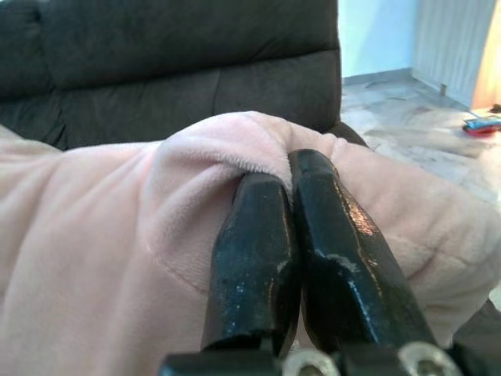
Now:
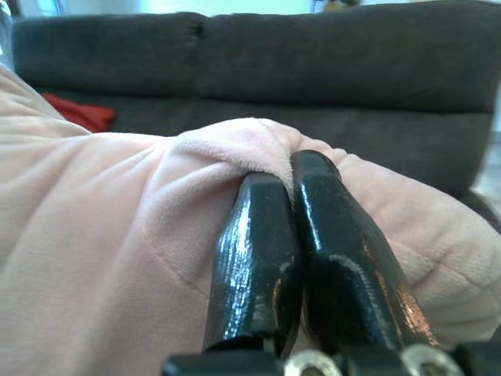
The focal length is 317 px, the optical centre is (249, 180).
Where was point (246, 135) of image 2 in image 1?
moved
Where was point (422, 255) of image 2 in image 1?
moved
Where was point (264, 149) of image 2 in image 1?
moved
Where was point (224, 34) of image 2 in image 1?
[65, 15]
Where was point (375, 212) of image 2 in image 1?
moved
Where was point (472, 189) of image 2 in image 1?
[338, 120]
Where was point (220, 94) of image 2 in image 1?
[82, 81]
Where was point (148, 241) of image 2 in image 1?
moved
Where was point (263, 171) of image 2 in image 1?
moved
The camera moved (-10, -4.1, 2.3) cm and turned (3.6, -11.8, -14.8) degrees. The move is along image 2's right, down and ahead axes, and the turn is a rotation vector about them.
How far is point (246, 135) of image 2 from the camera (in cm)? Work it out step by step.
Match in image 1: it moved, so can't triangulate
Depth by eye ≈ 9.3 cm
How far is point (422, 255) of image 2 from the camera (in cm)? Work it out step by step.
Match in image 1: it moved, so can't triangulate
Depth by eye ≈ 8.2 cm
